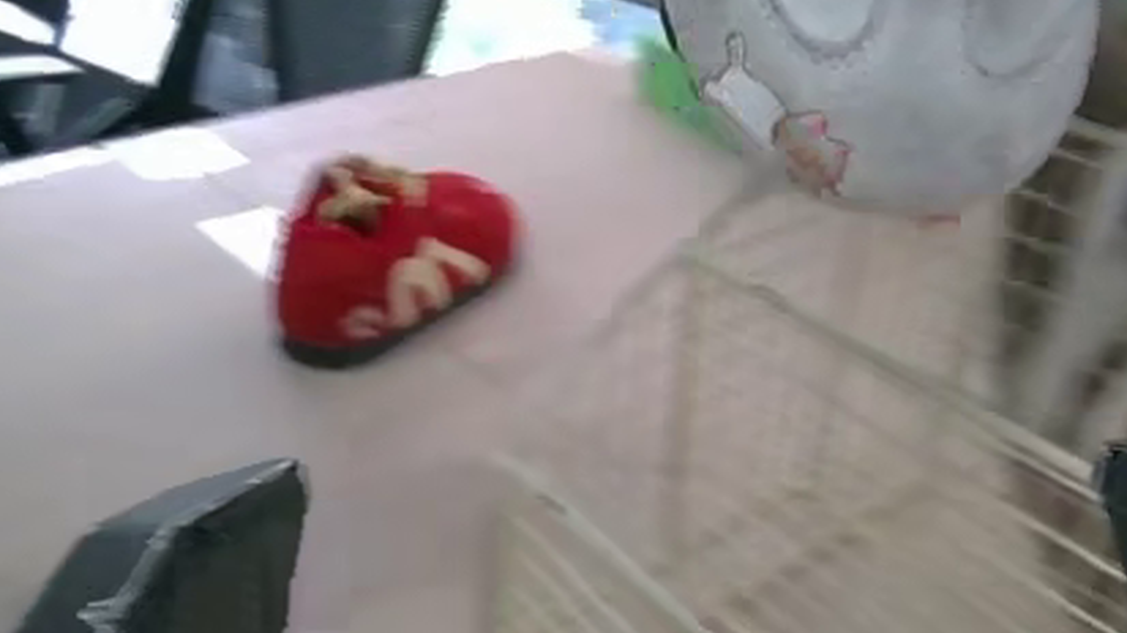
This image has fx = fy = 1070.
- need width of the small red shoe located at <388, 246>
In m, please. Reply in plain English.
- Measured across, the small red shoe located at <388, 246> comes to 0.093 m.
